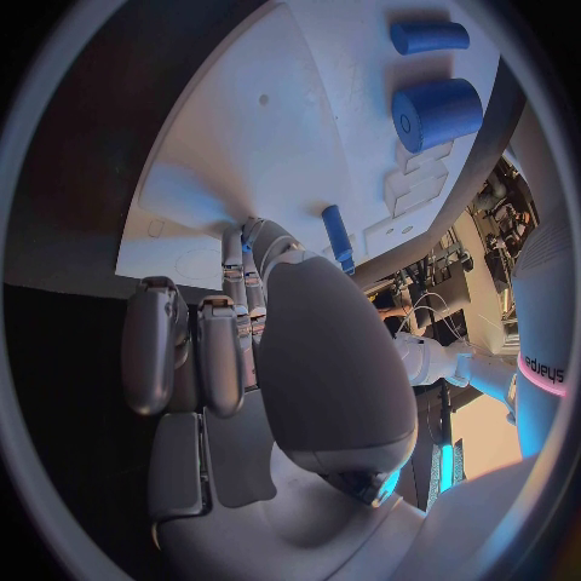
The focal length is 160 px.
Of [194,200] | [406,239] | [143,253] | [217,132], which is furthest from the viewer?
[406,239]

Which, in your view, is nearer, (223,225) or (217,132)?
(217,132)

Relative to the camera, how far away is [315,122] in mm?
74

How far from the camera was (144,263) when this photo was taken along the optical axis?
0.426ft

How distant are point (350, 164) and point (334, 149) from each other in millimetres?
23

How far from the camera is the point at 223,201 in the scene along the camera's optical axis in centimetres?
10.1

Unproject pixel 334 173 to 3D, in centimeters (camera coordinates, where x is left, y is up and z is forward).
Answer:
(-3.8, 7.3, 11.3)

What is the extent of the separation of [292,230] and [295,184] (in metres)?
0.05

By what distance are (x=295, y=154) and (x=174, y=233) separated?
109 mm

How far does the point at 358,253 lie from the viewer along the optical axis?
0.27m

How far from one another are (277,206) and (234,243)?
0.04 m

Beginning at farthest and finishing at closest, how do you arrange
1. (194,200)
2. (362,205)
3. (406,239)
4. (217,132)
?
(406,239) > (362,205) > (194,200) > (217,132)

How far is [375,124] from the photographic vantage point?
0.256ft

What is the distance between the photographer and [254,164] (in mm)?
88

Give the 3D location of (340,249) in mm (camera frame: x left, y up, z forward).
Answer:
(-44, 25, 124)

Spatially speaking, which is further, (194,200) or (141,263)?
(141,263)

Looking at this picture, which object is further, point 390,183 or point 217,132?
point 390,183

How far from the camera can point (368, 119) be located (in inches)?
2.95

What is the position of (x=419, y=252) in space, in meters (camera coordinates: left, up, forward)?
(-0.486, 0.109, 0.469)

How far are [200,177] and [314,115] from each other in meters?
0.07

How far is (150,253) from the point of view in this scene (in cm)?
12.3

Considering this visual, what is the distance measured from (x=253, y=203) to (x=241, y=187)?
0.02 m

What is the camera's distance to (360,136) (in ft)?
0.28
